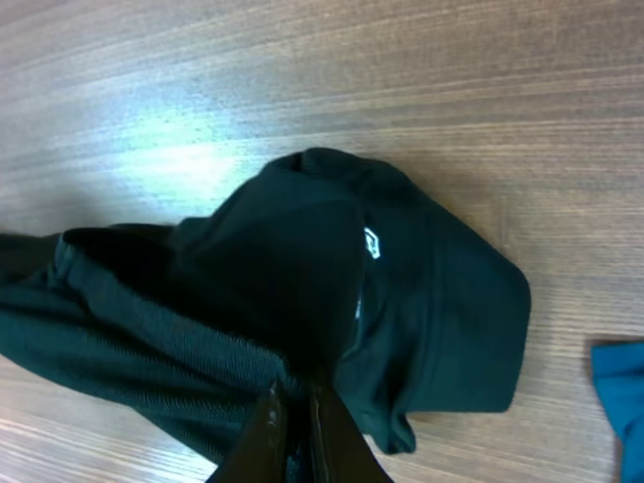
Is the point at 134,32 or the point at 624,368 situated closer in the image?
the point at 624,368

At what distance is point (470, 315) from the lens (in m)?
0.262

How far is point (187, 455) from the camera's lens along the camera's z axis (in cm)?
39.6

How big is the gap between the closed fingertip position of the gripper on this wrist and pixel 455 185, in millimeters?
219

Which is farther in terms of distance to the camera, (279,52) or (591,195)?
(279,52)

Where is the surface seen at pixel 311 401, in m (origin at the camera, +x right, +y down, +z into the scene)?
(-0.002, 0.029, 0.079)

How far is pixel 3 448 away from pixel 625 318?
0.641 m

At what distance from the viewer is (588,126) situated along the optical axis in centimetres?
25.3

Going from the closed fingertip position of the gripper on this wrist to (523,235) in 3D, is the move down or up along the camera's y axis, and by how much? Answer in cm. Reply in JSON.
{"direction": "up", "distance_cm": 3.8}

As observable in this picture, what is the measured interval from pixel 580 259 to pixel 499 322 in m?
0.061

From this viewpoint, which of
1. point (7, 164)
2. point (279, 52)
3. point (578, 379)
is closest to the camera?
point (578, 379)

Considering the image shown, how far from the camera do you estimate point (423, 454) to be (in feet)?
1.030

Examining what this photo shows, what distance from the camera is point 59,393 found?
0.449m

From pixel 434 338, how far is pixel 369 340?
0.038m

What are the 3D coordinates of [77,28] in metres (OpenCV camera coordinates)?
(-0.217, -0.189, 0.374)

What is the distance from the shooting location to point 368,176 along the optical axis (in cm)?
26.5

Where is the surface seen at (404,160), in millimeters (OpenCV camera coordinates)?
(55, -54, 291)

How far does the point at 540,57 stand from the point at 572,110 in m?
0.036

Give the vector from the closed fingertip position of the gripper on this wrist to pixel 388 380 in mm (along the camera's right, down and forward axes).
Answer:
(44, 51, 175)

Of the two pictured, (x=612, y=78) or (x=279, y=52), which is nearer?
(x=612, y=78)

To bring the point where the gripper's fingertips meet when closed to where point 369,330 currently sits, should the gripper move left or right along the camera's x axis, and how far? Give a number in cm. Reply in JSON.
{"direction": "right", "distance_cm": 3.2}

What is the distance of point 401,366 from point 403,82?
18.1 centimetres

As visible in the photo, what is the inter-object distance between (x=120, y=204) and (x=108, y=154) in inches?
1.79

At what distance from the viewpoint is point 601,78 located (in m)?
0.247

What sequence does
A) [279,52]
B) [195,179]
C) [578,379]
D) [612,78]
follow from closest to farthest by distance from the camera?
1. [612,78]
2. [578,379]
3. [279,52]
4. [195,179]

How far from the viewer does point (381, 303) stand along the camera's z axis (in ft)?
0.856

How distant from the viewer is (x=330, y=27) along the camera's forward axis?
0.296 metres
